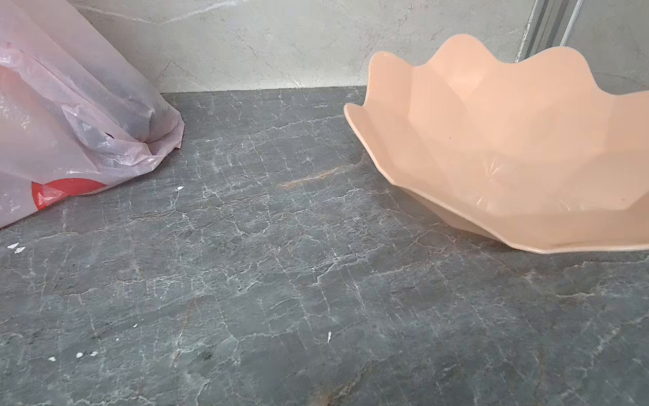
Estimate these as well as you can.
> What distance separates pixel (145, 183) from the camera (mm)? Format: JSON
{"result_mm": 305}
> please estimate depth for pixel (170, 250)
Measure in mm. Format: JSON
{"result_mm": 250}
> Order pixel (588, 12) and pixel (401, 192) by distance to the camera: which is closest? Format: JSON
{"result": "pixel (401, 192)"}
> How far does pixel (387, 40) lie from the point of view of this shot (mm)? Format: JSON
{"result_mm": 428}
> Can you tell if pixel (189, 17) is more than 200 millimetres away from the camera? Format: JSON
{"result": true}
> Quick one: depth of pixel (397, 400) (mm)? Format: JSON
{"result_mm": 170}
